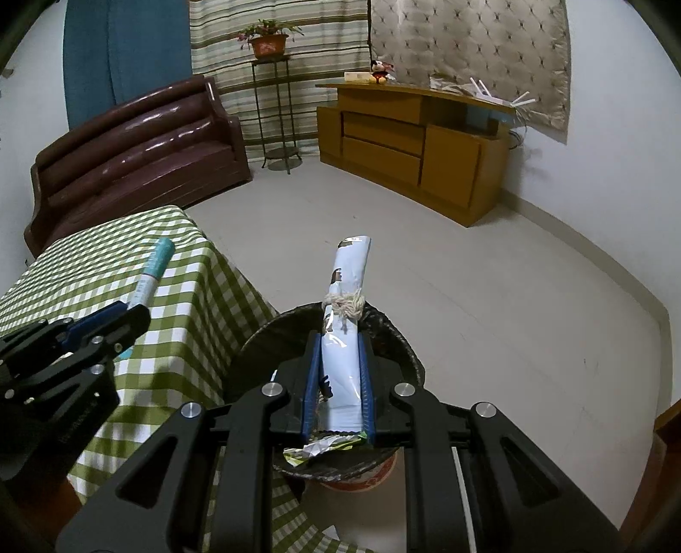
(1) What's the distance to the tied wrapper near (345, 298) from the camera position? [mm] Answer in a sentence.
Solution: The tied wrapper near (345, 298) sits about 127 millimeters away.
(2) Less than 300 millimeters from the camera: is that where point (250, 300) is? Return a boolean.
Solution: False
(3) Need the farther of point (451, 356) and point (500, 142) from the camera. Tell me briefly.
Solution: point (500, 142)
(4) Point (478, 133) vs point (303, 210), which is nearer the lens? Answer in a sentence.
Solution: The nearer one is point (478, 133).
